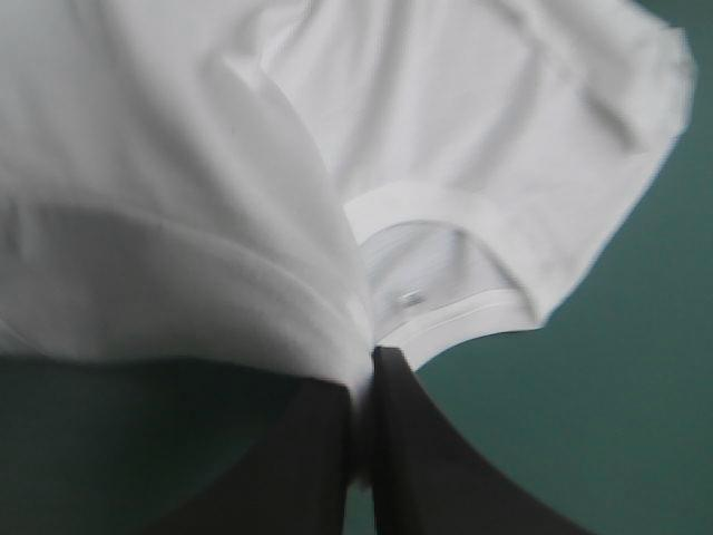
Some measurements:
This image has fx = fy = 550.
The distance from the camera to the collar at (x=446, y=301) is 321 mm.
Relative to the camera, the spot at (x=189, y=474) sits at a depth of 261 mm.
Comparing the spot at (x=436, y=258) and the spot at (x=616, y=217), the more distant object is the spot at (x=616, y=217).
